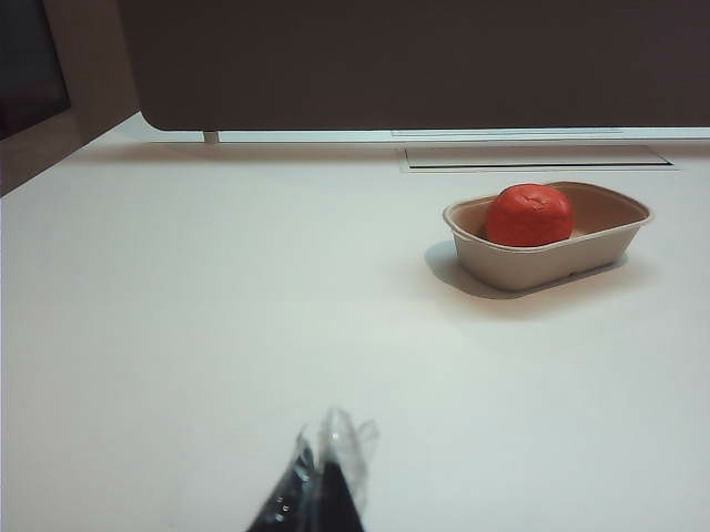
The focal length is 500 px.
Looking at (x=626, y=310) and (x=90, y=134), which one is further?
(x=90, y=134)

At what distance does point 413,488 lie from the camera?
0.872ft

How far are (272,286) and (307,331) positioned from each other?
0.253ft

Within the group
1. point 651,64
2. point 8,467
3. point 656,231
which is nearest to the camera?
point 8,467

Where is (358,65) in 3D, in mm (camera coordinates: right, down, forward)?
(-8, -304, 761)

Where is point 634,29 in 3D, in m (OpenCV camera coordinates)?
(0.391, -0.346, 0.733)

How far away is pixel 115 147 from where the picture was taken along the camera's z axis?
817mm

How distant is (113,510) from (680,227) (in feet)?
1.867

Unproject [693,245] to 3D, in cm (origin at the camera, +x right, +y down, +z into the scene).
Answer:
(32.7, -2.2, 50.3)

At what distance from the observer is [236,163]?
2.458 ft

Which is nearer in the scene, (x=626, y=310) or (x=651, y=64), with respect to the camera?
(x=626, y=310)

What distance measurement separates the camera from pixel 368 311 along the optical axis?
40.8 cm

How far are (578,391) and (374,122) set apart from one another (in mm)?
590

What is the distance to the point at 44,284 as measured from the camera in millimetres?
452

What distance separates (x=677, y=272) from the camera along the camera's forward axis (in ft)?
1.505

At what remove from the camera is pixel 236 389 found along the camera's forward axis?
1.085ft

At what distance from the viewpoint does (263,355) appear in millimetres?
362

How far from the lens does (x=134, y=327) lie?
1.287 ft

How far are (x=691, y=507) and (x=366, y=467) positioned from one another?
0.166 m

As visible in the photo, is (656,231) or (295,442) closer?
(295,442)

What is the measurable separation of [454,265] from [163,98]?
1.907 feet

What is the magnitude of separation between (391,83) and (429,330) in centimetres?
51.4

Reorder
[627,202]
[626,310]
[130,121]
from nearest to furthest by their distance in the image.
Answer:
[626,310], [627,202], [130,121]
